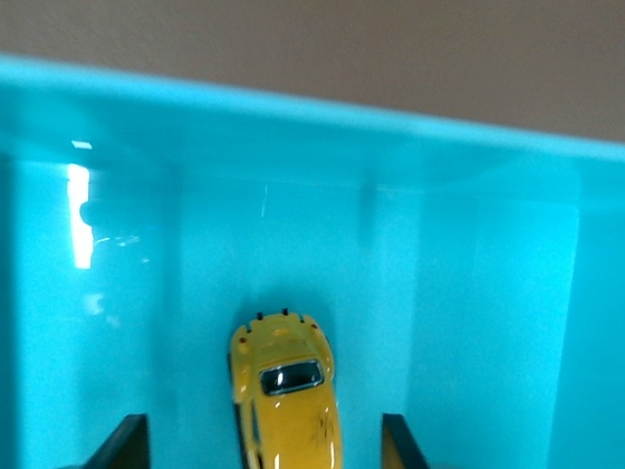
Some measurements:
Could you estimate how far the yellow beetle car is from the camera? 157 millimetres
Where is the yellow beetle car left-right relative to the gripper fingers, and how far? 8 millimetres right
